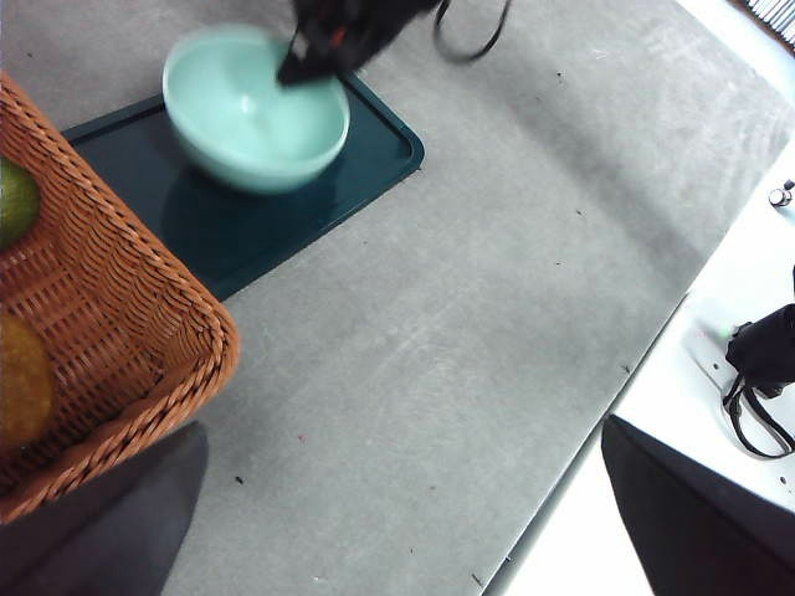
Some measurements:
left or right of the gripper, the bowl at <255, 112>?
left
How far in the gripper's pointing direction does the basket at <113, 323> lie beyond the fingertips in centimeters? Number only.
20.9
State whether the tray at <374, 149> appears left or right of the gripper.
left
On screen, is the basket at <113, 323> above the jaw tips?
yes
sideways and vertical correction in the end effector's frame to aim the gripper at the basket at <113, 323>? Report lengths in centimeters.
17.8 left, then 6.2 down
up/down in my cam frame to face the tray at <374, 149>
up
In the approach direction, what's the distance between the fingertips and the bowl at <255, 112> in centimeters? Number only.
34.8
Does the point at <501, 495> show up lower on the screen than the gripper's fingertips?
yes
